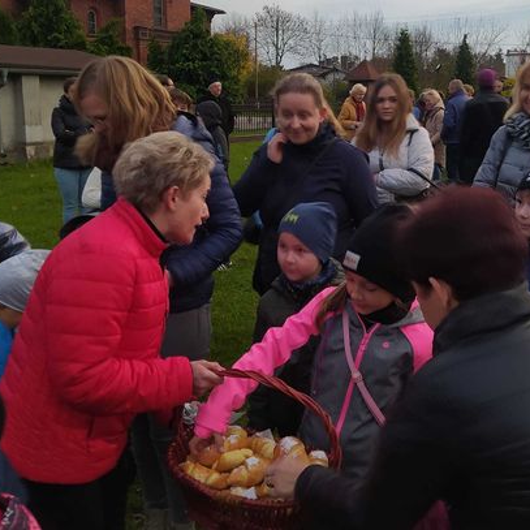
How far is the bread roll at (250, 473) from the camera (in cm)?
212.5
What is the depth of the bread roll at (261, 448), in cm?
229.9
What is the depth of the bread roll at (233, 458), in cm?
216.6
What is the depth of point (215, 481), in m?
2.100
